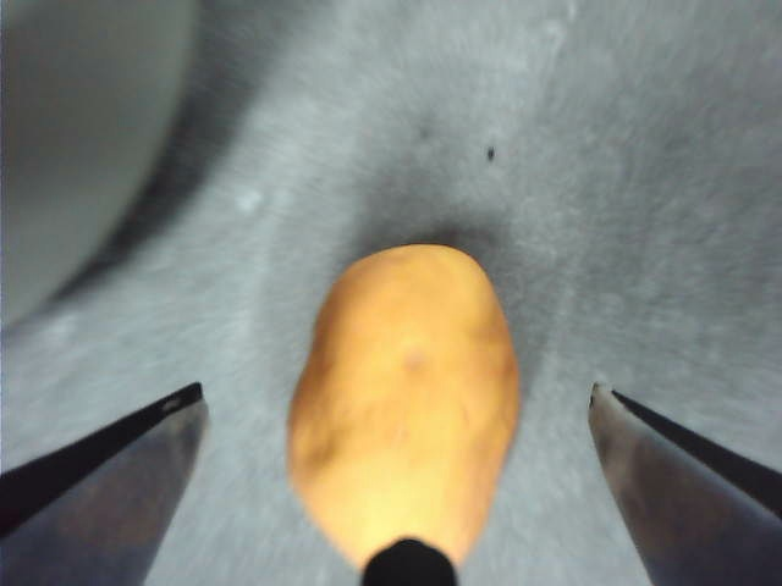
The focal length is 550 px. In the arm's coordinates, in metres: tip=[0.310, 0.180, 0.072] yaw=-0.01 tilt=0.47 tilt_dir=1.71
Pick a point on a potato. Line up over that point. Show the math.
Potato: at (406, 403)
Going straight down, the gripper lands at: (400, 397)
Gap right in the image ≈ 0.002 m
Gap up in the image ≈ -0.001 m
Image right, in the arm's axes = (cos(yaw), sin(yaw)) = (cos(-0.01), sin(-0.01)) = (1.000, -0.010)
Image up, in the arm's axes = (-sin(yaw), cos(yaw)) = (0.010, 1.000)
Move = gap right × image right + gap up × image up = 0.002 × (1.000, -0.010) + (-0.001) × (0.010, 1.000) = (0.002, -0.001) m
Target = tip + move = (0.310, 0.180) + (0.002, -0.001) = (0.312, 0.179) m
Length of the move = √(0.002² + (-0.001)²) = 0.002 m
Already lined up (within 0.02 m)? 0.002 < 0.02, so yes
